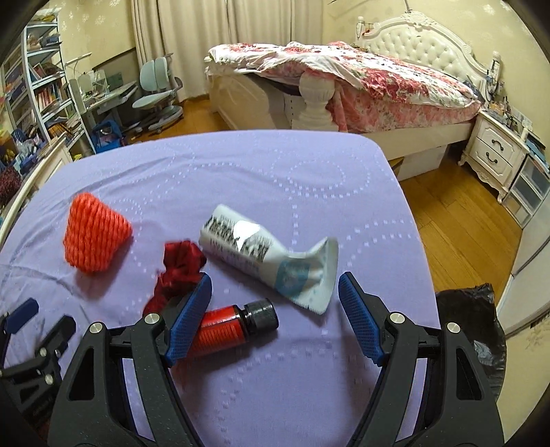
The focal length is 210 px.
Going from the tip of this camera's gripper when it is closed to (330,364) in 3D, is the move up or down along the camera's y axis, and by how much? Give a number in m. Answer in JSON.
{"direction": "down", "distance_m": 0.043}

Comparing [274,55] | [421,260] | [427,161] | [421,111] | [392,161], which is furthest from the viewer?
[427,161]

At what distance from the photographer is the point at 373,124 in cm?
62.7

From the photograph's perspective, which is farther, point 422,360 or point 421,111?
point 421,111

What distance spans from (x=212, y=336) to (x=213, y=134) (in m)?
0.27

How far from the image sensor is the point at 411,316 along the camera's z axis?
10.7cm

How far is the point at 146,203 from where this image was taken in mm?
195

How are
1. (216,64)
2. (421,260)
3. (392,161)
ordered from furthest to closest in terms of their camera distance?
(216,64), (392,161), (421,260)

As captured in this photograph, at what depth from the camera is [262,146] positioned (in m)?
0.25

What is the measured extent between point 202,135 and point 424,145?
1.11 metres

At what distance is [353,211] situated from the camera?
16.8cm

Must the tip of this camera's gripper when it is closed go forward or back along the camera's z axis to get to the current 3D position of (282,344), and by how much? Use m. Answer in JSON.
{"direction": "back", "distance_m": 0.022}

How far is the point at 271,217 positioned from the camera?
0.17 meters

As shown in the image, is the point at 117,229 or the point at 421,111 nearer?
the point at 117,229

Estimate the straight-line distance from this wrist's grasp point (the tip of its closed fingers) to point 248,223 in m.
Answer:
0.04

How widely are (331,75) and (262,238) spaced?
457mm

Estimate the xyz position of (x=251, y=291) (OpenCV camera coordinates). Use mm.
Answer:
(-16, 45, 131)

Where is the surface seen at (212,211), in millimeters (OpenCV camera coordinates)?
(-56, -10, 181)

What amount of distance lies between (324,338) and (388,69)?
0.95 meters

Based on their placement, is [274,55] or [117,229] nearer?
[117,229]

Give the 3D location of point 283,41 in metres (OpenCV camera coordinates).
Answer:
(0.096, -2.395, 2.054)

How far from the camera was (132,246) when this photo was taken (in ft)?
0.52

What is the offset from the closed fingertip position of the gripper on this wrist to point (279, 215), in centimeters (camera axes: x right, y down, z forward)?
(0.2, -4.2, 4.3)

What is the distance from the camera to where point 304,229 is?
0.16m

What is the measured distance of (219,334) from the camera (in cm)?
9.4

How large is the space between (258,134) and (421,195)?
1146 millimetres

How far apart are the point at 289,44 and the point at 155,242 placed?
221.7cm
